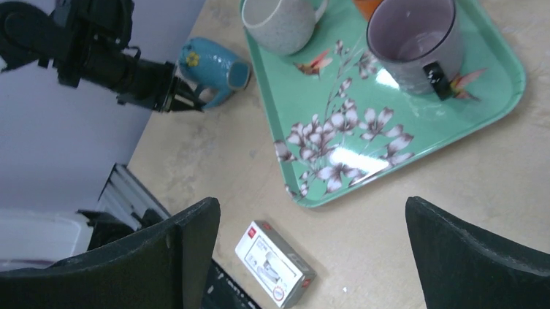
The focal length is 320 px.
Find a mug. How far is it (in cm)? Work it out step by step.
Pixel: (280, 18)
Edges: (243, 22), (316, 22)
Size in pixels = 316 - 243 = 73 px
Actual size ≈ 10.5 cm
Distance from the camera = focal length · actual size / size in pixels = 320 · 10.5 / 73 = 46.0 cm
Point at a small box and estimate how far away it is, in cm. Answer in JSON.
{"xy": [285, 275], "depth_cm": 39.2}
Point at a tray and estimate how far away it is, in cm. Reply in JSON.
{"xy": [353, 128], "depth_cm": 41.9}
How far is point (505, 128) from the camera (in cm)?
33.0
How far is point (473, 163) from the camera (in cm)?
33.9
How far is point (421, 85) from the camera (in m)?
0.345
